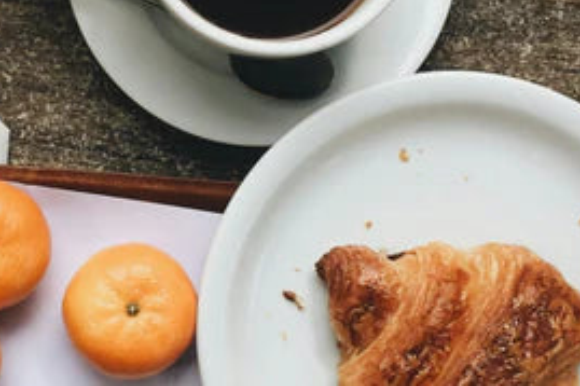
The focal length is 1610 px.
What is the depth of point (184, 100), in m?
0.64
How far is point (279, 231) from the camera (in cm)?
63.7
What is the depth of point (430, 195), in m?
0.64
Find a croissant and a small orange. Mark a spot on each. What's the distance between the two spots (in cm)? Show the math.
Croissant: at (453, 318), depth ≈ 61.9 cm
Small orange: at (130, 311), depth ≈ 61.3 cm
Difference across the image ≈ 12.4 cm
Depth difference = 61.9 - 61.3 = 0.6 cm
Distance = √(difference across the image² + depth difference²) = √(12.4² + 0.6²) = 12.4 cm
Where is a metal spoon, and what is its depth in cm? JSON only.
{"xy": [242, 67], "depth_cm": 63.7}
